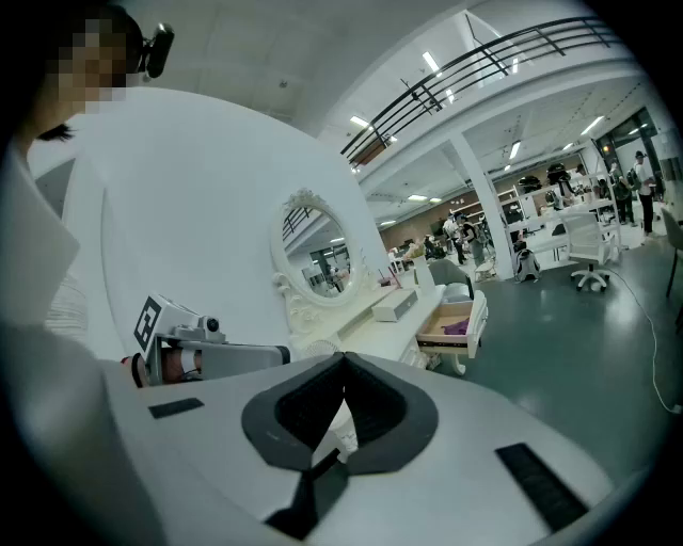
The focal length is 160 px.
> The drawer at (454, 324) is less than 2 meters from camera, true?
Yes
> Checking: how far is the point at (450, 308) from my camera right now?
Roughly 810 millimeters
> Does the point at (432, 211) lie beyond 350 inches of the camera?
No
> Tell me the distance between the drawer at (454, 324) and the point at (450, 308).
Roughly 130 millimeters
